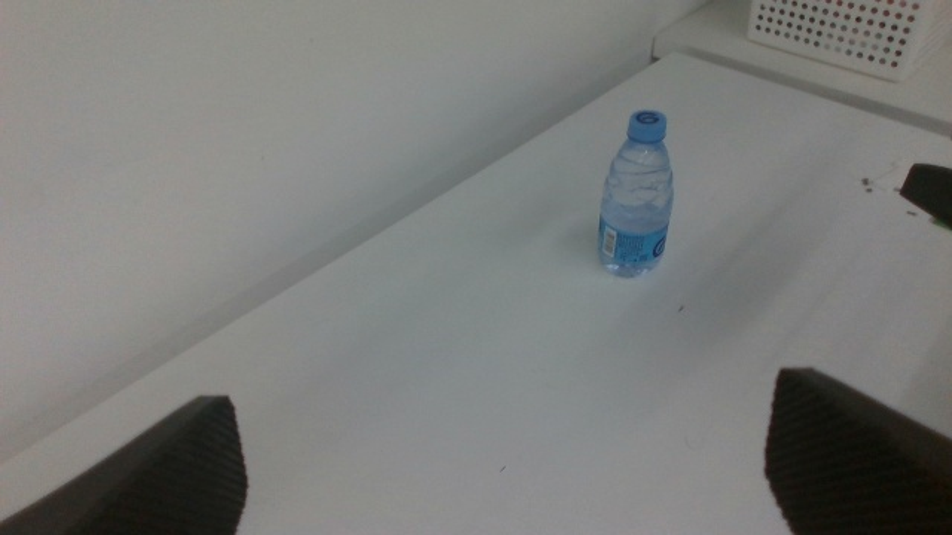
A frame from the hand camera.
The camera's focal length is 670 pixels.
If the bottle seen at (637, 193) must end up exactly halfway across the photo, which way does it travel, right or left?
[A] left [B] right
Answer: [A]
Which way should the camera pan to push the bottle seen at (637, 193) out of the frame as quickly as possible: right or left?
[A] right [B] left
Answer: [B]
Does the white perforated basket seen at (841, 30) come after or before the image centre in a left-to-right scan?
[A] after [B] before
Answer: [A]
